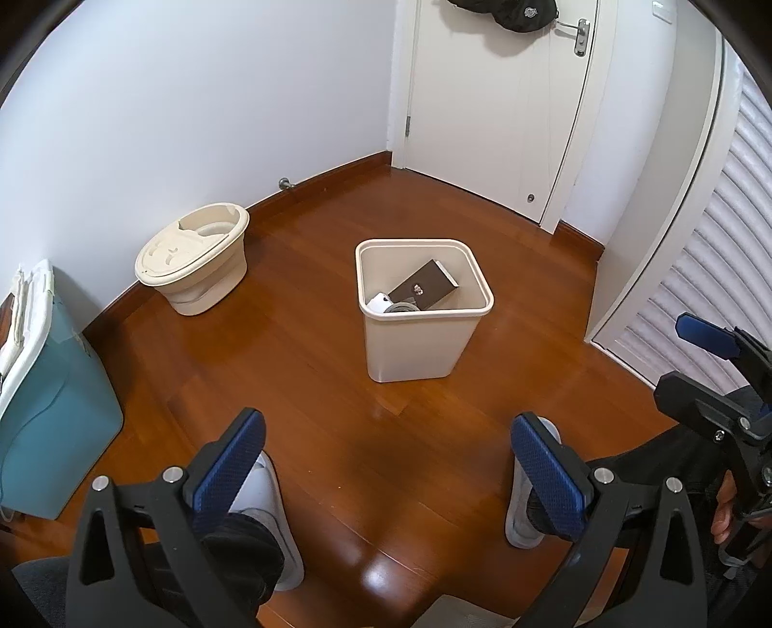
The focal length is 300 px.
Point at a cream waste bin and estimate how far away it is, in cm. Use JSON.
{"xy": [414, 348], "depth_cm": 55.4}
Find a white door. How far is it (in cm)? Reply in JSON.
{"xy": [491, 106], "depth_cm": 94.3}
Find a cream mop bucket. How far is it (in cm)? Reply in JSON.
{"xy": [192, 266], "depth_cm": 60.4}
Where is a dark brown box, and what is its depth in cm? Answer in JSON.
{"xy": [425, 289], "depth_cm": 63.4}
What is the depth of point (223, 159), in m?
0.77
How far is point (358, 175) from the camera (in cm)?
135.7
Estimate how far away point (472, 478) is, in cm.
53.1
